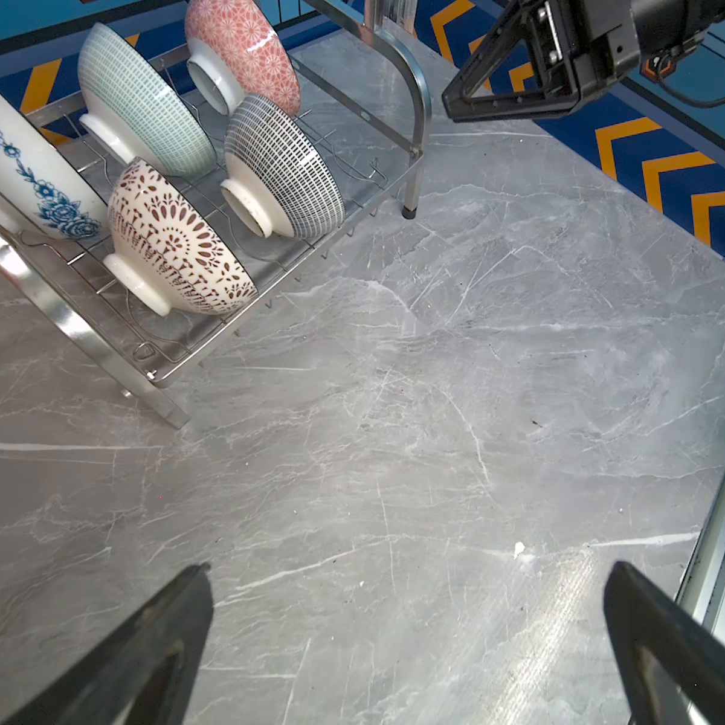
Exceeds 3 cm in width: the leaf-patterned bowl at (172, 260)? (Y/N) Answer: Y
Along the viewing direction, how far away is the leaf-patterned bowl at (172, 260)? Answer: approximately 25.6 cm
